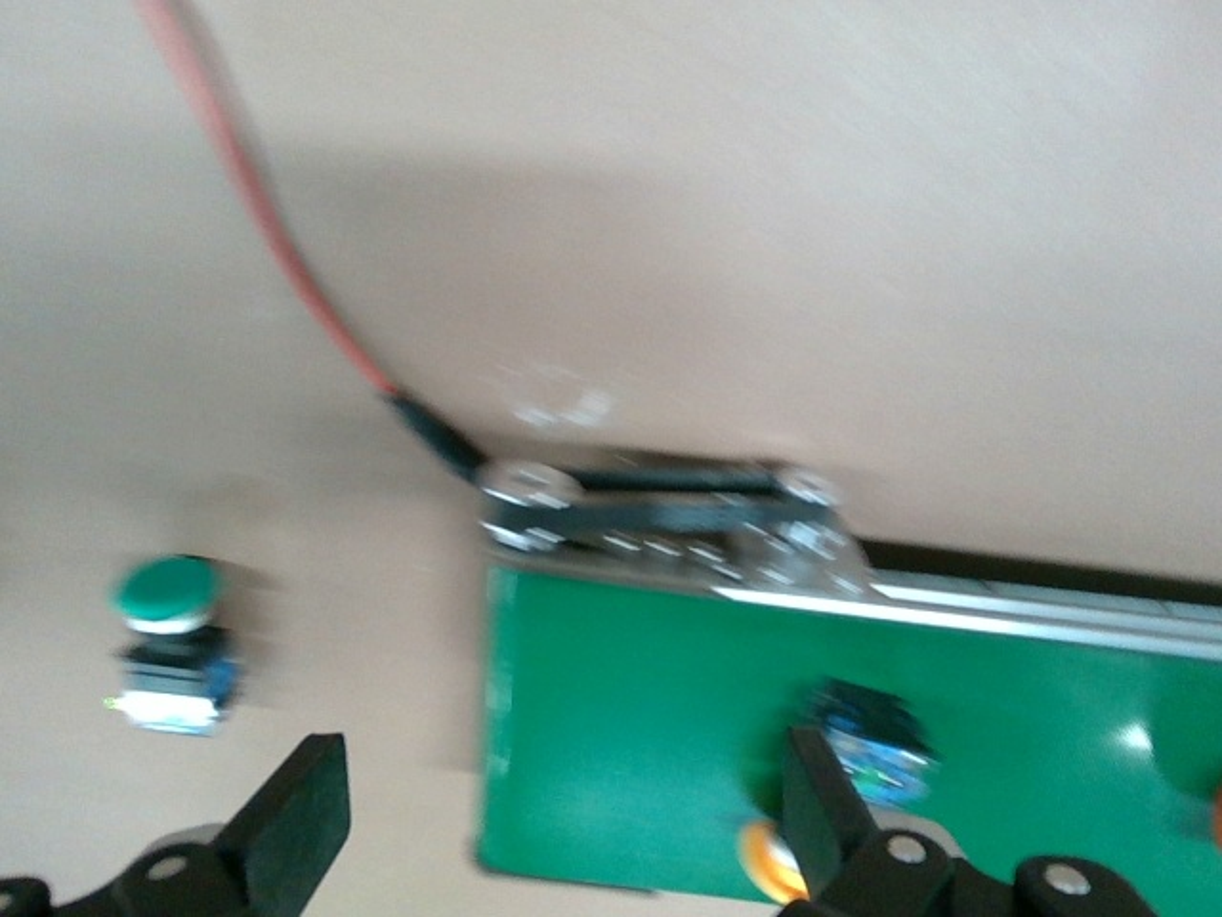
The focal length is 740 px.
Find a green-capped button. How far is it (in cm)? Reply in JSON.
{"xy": [168, 644], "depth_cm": 31.7}
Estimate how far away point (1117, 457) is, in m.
0.295
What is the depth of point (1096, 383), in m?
0.283
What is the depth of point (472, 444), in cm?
30.2
